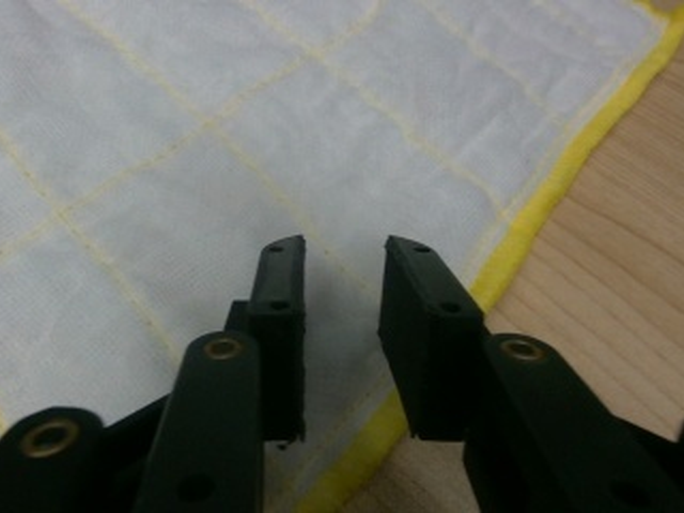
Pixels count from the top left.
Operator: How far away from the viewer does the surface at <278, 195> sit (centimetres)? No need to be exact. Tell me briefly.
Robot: The distance between the lens and the surface at <278, 195> is 13cm.
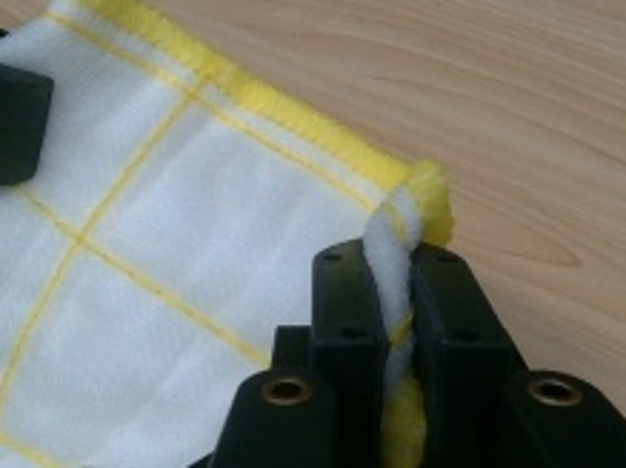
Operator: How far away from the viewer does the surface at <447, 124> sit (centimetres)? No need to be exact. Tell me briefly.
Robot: The distance between the lens and the surface at <447, 124> is 24cm.
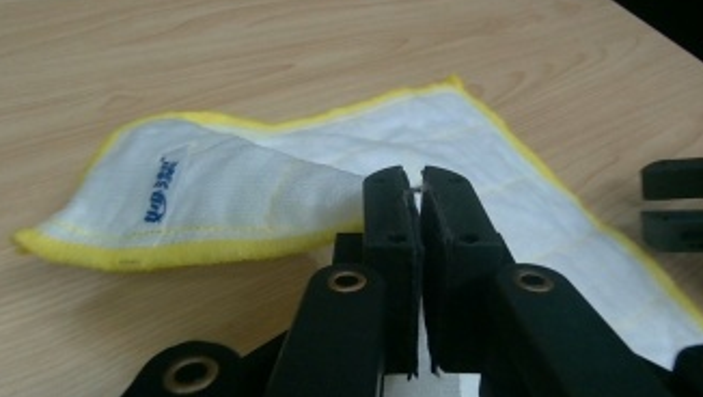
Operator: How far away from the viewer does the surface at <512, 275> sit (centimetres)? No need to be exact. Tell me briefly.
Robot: The distance between the lens and the surface at <512, 275> is 7cm.
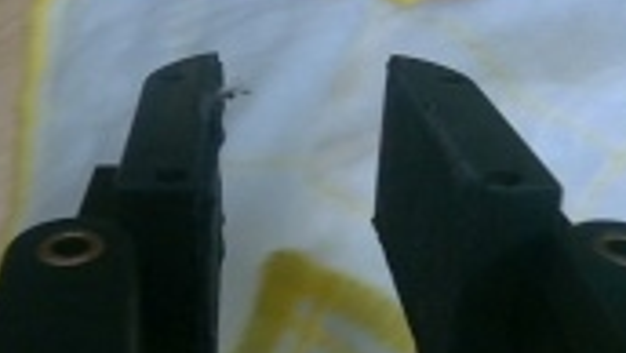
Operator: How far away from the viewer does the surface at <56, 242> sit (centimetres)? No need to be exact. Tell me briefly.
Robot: The distance between the lens and the surface at <56, 242> is 7cm.
